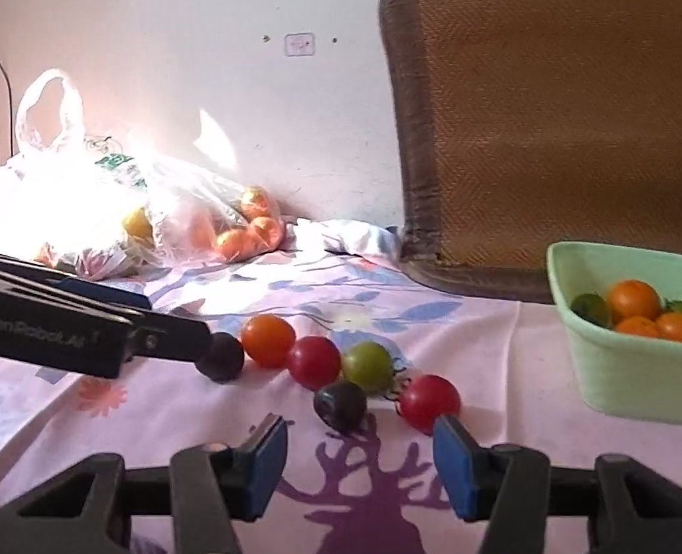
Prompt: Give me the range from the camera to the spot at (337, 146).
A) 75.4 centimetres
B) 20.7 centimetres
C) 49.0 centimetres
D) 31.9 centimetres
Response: C) 49.0 centimetres

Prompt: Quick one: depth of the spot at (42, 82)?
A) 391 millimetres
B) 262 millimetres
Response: A) 391 millimetres

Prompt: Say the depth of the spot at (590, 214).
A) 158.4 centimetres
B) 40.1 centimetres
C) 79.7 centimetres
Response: B) 40.1 centimetres

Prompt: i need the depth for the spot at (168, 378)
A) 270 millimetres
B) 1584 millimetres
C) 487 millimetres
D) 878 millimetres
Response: A) 270 millimetres

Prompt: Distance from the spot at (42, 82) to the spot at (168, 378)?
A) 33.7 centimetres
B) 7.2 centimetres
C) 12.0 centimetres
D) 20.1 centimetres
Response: A) 33.7 centimetres

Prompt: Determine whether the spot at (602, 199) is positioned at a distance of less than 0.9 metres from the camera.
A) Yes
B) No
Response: A) Yes

